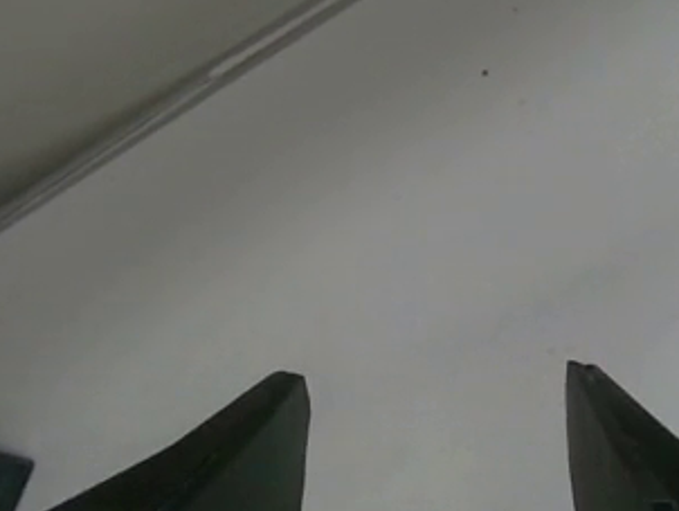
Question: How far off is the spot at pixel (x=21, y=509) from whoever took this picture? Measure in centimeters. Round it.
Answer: 57 centimeters

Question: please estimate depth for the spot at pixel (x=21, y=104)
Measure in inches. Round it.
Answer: 28 inches

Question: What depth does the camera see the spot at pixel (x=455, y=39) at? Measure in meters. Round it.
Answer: 0.51 meters

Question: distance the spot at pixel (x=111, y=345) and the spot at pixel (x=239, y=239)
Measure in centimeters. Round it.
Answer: 11 centimeters

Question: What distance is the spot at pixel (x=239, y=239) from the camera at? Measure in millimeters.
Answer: 554 millimeters

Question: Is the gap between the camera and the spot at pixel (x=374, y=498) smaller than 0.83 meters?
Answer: yes

